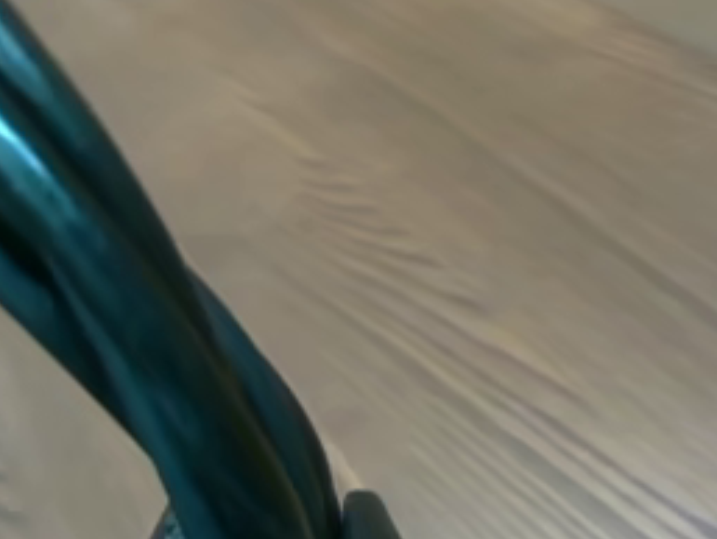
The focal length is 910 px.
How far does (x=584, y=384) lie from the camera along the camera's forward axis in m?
0.50

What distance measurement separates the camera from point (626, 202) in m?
0.57

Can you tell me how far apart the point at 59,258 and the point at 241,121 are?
649 mm

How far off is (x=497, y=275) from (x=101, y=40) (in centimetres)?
47.6

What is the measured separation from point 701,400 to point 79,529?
33.7 centimetres

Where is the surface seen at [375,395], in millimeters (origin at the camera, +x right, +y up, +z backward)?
(9, -70, -517)

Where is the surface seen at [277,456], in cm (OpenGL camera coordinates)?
(-0.7, -1.6, -8.0)

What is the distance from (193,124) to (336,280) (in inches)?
8.54

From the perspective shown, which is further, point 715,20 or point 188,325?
point 715,20

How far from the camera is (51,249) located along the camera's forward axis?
0.07 metres

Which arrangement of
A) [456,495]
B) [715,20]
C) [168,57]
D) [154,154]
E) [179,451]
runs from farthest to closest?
[168,57] → [154,154] → [715,20] → [456,495] → [179,451]

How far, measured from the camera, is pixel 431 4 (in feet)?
2.48

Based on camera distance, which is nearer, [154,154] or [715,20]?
[715,20]

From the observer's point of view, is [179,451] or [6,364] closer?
[179,451]

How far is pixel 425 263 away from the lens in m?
0.57

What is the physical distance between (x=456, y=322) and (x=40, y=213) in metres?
0.48

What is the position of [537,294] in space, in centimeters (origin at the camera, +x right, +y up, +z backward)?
(10.4, -1.4, -54.1)

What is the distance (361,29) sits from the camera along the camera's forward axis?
75.5cm

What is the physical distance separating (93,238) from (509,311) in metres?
0.48

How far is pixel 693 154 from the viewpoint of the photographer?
0.59 metres

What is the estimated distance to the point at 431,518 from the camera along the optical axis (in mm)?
465

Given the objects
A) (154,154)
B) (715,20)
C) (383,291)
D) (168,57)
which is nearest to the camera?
(383,291)

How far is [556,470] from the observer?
467 millimetres
